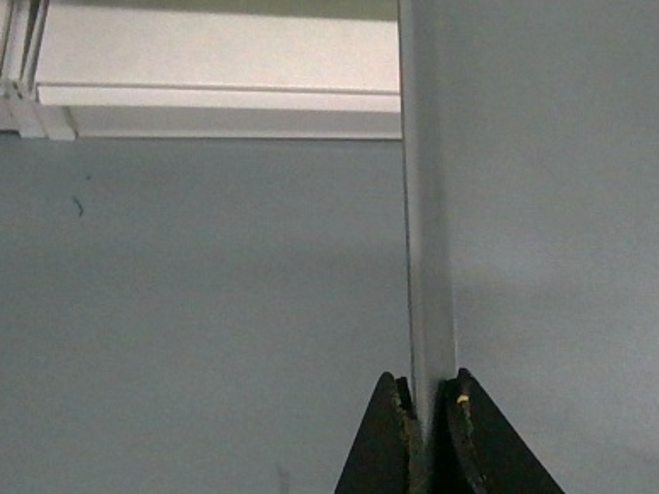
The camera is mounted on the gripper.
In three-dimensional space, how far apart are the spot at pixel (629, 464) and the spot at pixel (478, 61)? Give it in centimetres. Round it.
8
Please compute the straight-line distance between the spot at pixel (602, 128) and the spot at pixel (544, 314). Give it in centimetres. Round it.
4
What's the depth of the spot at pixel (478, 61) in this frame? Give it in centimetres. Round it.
13
